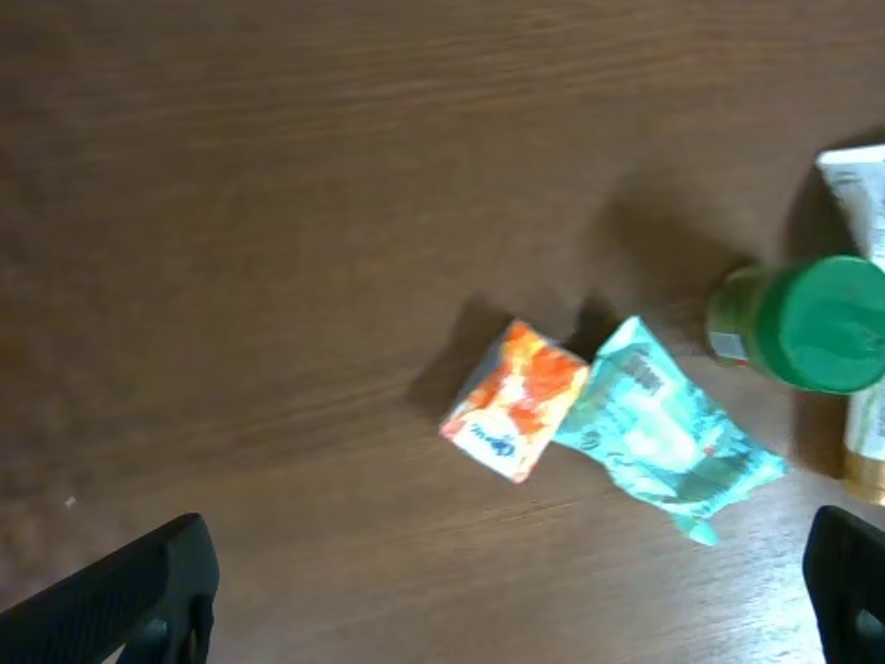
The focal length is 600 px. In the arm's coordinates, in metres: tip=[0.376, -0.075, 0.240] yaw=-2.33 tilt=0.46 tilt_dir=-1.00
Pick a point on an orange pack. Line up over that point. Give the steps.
Orange pack: pixel (526, 380)
Where the gripper would land: (460, 390)
Error right in the image ≈ 0.035 m
Error up in the image ≈ 0.007 m
Image right, in the arm's axes = (cos(yaw), sin(yaw)) = (cos(-2.33), sin(-2.33)) = (-0.688, -0.725)
Image up, in the arm's axes = (-sin(yaw), cos(yaw)) = (0.725, -0.688)
Move = error right × image right + error up × image up = 0.035 × (-0.688, -0.725) + 0.007 × (0.725, -0.688) = (-0.019, -0.030) m
Goal = tip + move = (0.376, -0.075) + (-0.019, -0.030) = (0.357, -0.105) m
Distance to move = √((-0.019)² + (-0.030)²) = 0.036 m
Already lined up (within 0.02 m)? 0.036 ≥ 0.02, so no
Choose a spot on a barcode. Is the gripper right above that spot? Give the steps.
Barcode: pixel (637, 367)
Where the gripper would land: (460, 390)
Error right in the image ≈ 0.097 m
Error up in the image ≈ 0.013 m
Image right, in the arm's axes = (cos(yaw), sin(yaw)) = (cos(-2.33), sin(-2.33)) = (-0.688, -0.725)
Image up, in the arm's axes = (-sin(yaw), cos(yaw)) = (0.725, -0.688)
Move = error right × image right + error up × image up = 0.097 × (-0.688, -0.725) + 0.013 × (0.725, -0.688) = (-0.057, -0.079) m
Goal = tip + move = (0.376, -0.075) + (-0.057, -0.079) = (0.319, -0.154) m
Distance to move = √((-0.057)² + (-0.079)²) = 0.097 m
Lined up (within 0.02 m)? 0.097 ≥ 0.02, so no
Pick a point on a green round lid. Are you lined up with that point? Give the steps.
Green round lid: pixel (830, 334)
Where the gripper would land: (460, 390)
Error right in the image ≈ 0.173 m
Error up in the image ≈ 0.033 m
Image right, in the arm's axes = (cos(yaw), sin(yaw)) = (cos(-2.33), sin(-2.33)) = (-0.688, -0.725)
Image up, in the arm's axes = (-sin(yaw), cos(yaw)) = (0.725, -0.688)
Move = error right × image right + error up × image up = 0.173 × (-0.688, -0.725) + 0.033 × (0.725, -0.688) = (-0.095, -0.148) m
Goal = tip + move = (0.376, -0.075) + (-0.095, -0.148) = (0.281, -0.223) m
Distance to move = √((-0.095)² + (-0.148)²) = 0.176 m
Lined up (within 0.02 m)? 0.176 ≥ 0.02, so no
